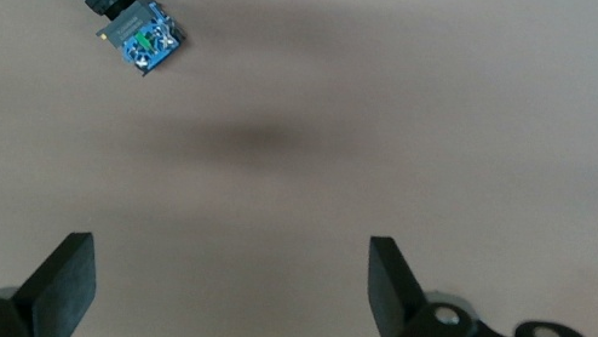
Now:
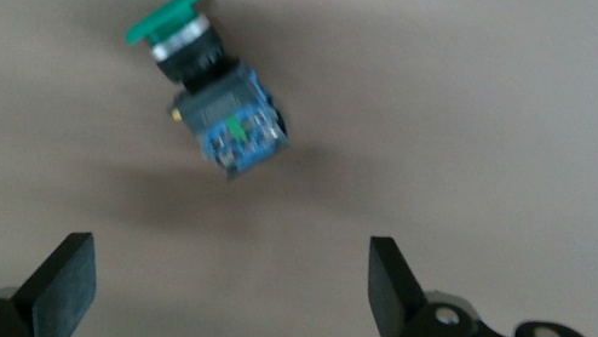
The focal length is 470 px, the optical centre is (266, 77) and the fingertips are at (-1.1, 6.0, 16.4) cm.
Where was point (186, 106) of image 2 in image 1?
[107, 29]
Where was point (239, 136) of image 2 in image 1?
[146, 45]
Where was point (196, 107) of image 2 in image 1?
[114, 28]
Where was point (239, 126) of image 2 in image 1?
[145, 38]
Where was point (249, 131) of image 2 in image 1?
[152, 41]
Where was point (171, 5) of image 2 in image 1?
out of view
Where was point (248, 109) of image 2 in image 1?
[149, 26]
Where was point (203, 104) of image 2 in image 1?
[118, 26]
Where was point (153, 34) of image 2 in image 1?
out of view
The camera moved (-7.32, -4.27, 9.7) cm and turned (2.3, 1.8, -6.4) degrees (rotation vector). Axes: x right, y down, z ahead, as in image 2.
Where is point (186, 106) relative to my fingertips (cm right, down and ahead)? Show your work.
Match in image 1: (107, 29)
Lens distortion: small
Corrected for the turn = (107, 29) rotated by (-2.3, -1.8, 6.4) degrees = (96, 29)
Parallax in x = 96 - 186 = -90 px
Pixels from centre = 96 - 266 = -170 px
Depth = (focal length * move right - pixels from centre * move ahead) / parallax = (470 * (-7.32) - (-170) * 9.7) / (-90) = (-3440.4 - (-1649)) / (-90) = -1791.4 / (-90) = 19.9 cm
Right of the camera = (x - centre x) * depth / focal length = (186 - 266) * 19.9 / 470 = -3.4 cm
Down from the camera = (y - centre y) * depth / focal length = (106 - 77) * 19.9 / 470 = 1.2 cm
From the fingertips = (right, down, depth) - fingertips = (-3.4, 1.2, 19.9) - (-1.1, 6.0, 16.4) = (-2.3, -4.8, 3.5) cm
If I closed now, would that point be between the fingertips? no
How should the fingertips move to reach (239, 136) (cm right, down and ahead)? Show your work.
Match in image 1: (146, 45)
Lens distortion: small
Corrected for the turn = (146, 45) rotated by (-2.3, -1.8, 6.4) degrees = (134, 50)
Parallax in x = 134 - 239 = -105 px
Pixels from centre = 134 - 266 = -132 px
Depth = (focal length * move right - pixels from centre * move ahead) / parallax = (470 * (-7.32) - (-132) * 9.7) / (-105) = (-3440.4 - (-1280.4)) / (-105) = -2160 / (-105) = 20.6 cm
Right of the camera = (x - centre x) * depth / focal length = (239 - 266) * 20.6 / 470 = -1.2 cm
Down from the camera = (y - centre y) * depth / focal length = (136 - 77) * 20.6 / 470 = 2.6 cm
From the fingertips = (right, down, depth) - fingertips = (-1.2, 2.6, 20.6) - (-1.1, 6.0, 16.4) = (-0.1, -3.4, 4.2) cm
If I closed now, would that point be between the fingertips? no
